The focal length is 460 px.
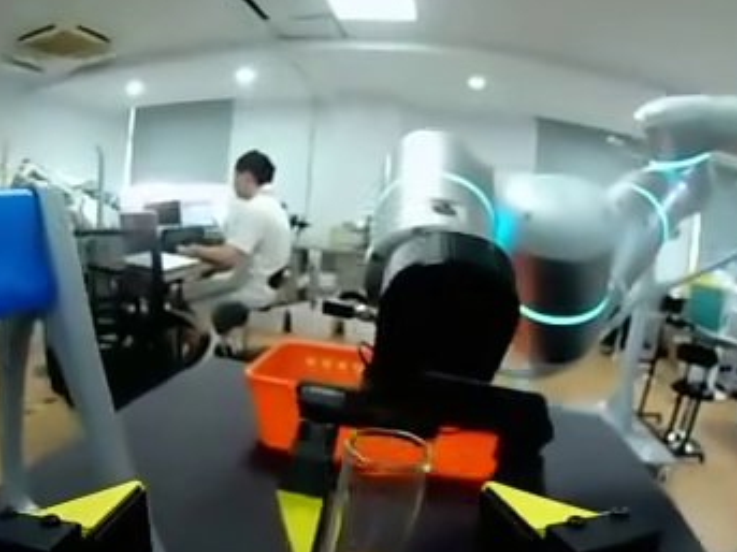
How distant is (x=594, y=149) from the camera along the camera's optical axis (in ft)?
16.18

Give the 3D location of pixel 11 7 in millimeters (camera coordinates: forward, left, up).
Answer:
(2126, 2463, 2093)

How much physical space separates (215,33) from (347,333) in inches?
112.63

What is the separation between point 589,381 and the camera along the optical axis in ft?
11.05

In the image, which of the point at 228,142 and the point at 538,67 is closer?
the point at 538,67

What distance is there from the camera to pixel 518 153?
5007 mm

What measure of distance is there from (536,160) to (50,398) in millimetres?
5197

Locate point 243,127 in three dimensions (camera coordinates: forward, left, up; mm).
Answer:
(5413, 1519, 1904)

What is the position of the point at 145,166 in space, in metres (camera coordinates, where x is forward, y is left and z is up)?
(5.654, 3.025, 1.589)

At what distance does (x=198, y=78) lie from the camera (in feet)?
14.52

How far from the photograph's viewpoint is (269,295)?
2.53m

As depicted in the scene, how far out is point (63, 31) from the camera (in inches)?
108.73

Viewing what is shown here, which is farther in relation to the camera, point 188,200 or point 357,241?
point 188,200

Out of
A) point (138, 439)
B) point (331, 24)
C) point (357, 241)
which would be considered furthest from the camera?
point (357, 241)

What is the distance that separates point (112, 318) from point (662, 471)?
2.67 meters

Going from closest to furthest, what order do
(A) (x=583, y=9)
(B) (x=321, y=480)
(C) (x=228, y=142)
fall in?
(B) (x=321, y=480), (A) (x=583, y=9), (C) (x=228, y=142)

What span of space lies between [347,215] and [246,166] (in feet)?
9.44

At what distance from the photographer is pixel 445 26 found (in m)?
3.21

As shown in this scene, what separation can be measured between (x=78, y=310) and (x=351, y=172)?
5166 millimetres

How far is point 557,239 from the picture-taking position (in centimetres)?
33.3

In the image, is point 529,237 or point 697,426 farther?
point 697,426

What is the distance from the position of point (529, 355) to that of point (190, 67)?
181.76 inches

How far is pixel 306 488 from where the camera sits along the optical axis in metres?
0.18
